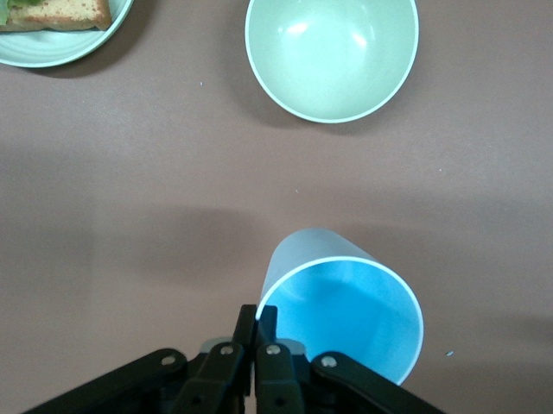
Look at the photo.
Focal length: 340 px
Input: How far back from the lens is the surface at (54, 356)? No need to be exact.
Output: Roughly 35 cm.
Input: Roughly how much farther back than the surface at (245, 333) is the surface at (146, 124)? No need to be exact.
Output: About 18 cm further away.
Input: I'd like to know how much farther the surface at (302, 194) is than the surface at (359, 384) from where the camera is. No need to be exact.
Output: That's about 23 cm.
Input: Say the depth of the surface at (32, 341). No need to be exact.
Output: 35 cm from the camera.
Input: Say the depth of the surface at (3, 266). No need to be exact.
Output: Close to 34 cm.
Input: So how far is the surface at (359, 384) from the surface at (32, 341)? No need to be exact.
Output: It's about 39 cm.
